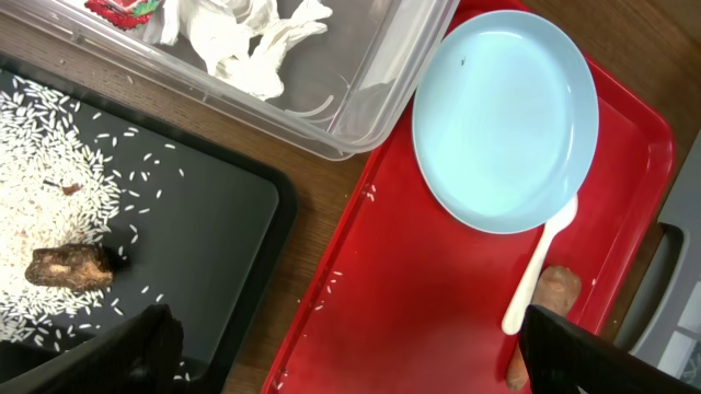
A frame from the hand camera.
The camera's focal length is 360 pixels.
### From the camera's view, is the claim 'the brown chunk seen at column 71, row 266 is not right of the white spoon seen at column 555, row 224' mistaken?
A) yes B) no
B) no

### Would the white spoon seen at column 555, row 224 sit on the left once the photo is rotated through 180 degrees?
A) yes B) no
A) yes

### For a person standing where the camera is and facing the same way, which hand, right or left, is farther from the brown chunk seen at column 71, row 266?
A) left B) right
B) right

